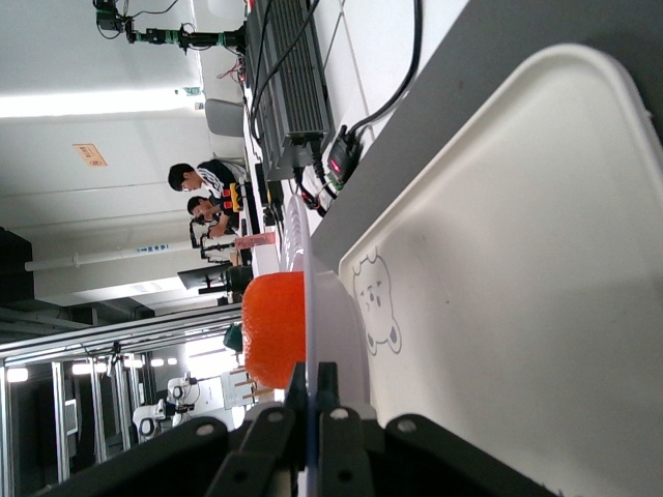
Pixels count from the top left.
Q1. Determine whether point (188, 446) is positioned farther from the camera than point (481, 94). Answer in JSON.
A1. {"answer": false}

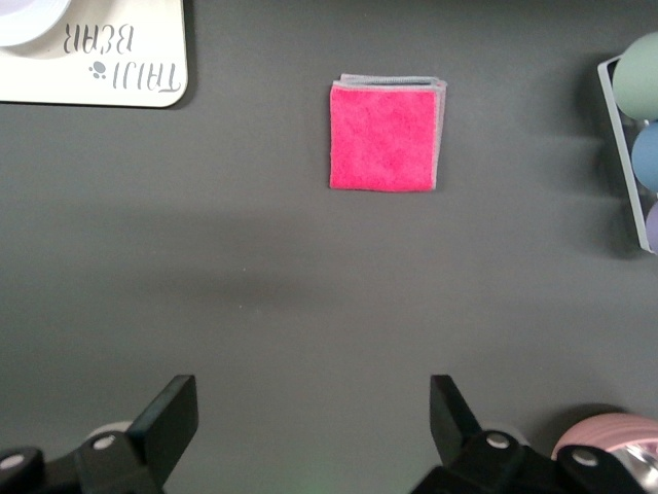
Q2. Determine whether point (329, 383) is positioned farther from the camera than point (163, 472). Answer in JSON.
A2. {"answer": true}

